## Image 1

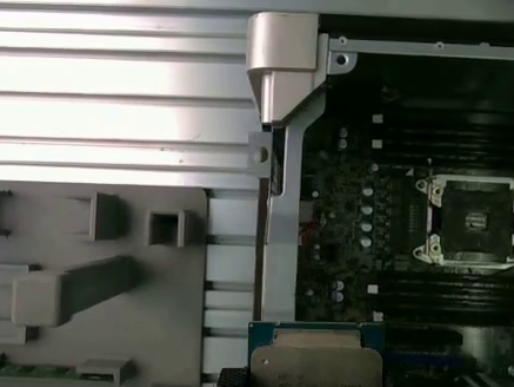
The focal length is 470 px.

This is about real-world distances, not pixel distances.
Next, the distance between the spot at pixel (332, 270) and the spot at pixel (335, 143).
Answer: 10.4 cm.
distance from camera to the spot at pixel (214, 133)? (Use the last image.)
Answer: 41.4 cm.
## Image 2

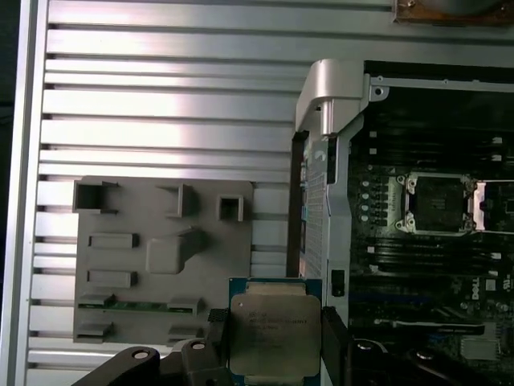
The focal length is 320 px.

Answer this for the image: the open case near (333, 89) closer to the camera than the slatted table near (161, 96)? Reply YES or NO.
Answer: YES.
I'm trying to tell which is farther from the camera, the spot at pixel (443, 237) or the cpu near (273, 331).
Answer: The spot at pixel (443, 237).
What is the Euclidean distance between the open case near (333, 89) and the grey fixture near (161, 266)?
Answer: 19.3 cm.
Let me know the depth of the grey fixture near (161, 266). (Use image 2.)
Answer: 25.9 cm.
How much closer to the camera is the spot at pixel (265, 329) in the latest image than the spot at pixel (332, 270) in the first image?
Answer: 22.9 cm.
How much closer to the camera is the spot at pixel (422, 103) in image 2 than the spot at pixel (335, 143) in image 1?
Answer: 10.1 cm.
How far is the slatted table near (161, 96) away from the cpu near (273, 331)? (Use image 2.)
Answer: 35.1 cm.
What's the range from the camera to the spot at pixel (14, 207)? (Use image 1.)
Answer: 41.6 cm.
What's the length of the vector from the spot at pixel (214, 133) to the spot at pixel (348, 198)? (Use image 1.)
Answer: 13.0 cm.
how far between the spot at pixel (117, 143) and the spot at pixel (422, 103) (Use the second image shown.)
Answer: 35.2 cm.
